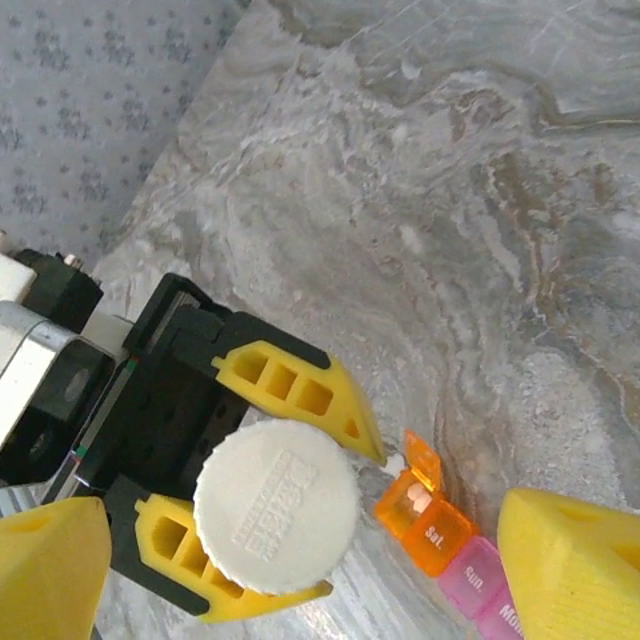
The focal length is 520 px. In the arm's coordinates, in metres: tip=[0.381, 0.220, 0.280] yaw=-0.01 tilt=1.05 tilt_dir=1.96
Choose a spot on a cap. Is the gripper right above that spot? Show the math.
Cap: at (276, 507)
Spot straight below the gripper: (572, 563)
Error right in the image ≈ -0.023 m
Error up in the image ≈ 0.007 m
Image right, in the arm's axes = (cos(yaw), sin(yaw)) = (cos(-0.01), sin(-0.01)) = (1.000, -0.010)
Image up, in the arm's axes = (-sin(yaw), cos(yaw)) = (0.010, 1.000)
Move = error right × image right + error up × image up = -0.023 × (1.000, -0.010) + 0.007 × (0.010, 1.000) = (-0.023, 0.007) m
Goal = tip + move = (0.381, 0.220) + (-0.023, 0.007) = (0.358, 0.227) m
Distance to move = √((-0.023)² + 0.007²) = 0.024 m
Lined up (within 0.02 m)? 0.024 ≥ 0.02, so no
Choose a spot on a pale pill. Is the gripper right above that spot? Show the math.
Pale pill: at (418, 504)
Spot straight below the gripper: (572, 563)
Error right in the image ≈ -0.081 m
Error up in the image ≈ 0.039 m
Image right, in the arm's axes = (cos(yaw), sin(yaw)) = (cos(-0.01), sin(-0.01)) = (1.000, -0.010)
Image up, in the arm's axes = (-sin(yaw), cos(yaw)) = (0.010, 1.000)
Move = error right × image right + error up × image up = -0.081 × (1.000, -0.010) + 0.039 × (0.010, 1.000) = (-0.081, 0.040) m
Goal = tip + move = (0.381, 0.220) + (-0.081, 0.040) = (0.300, 0.260) m
Distance to move = √((-0.081)² + 0.040²) = 0.090 m
Lined up (within 0.02 m)? 0.090 ≥ 0.02, so no
